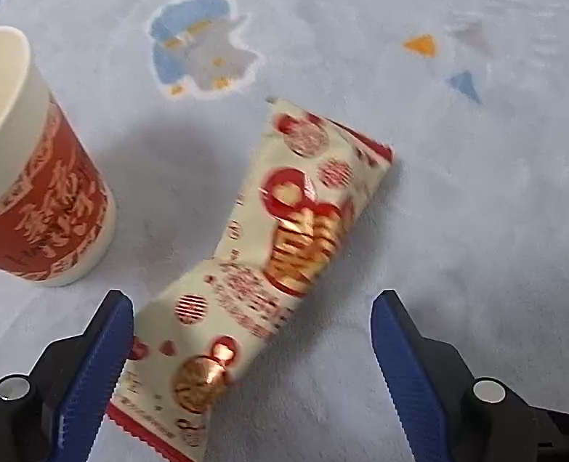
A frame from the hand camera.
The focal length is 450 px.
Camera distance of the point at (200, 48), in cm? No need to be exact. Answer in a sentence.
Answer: The estimated depth of the point at (200, 48) from the camera is 20 cm.
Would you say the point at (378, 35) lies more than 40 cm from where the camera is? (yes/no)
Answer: no
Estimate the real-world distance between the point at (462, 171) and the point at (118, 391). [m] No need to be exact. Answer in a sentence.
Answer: distance from the point at (462, 171) to the point at (118, 391) is roughly 0.14 m
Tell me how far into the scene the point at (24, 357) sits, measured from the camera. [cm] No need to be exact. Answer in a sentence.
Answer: The point at (24, 357) lies at roughly 15 cm from the camera.
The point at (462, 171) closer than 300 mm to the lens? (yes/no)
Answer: yes
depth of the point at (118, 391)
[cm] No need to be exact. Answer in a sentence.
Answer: The depth of the point at (118, 391) is 12 cm.
